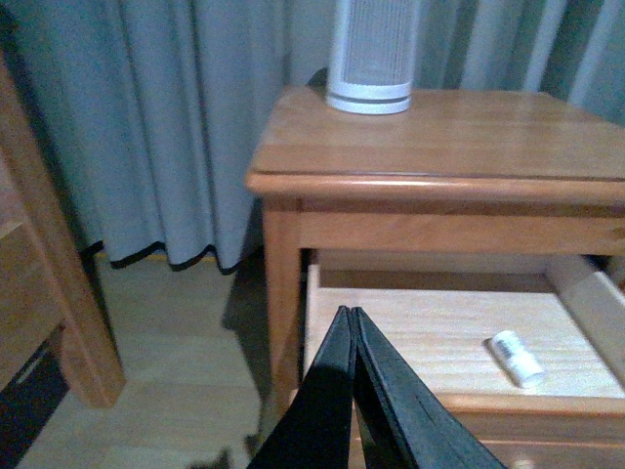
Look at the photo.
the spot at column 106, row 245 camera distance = 92.3 centimetres
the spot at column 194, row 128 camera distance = 82.4 centimetres
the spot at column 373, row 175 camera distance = 37.0 centimetres
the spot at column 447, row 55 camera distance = 71.8 centimetres
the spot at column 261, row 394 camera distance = 67.9 centimetres
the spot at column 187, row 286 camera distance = 91.0 centimetres
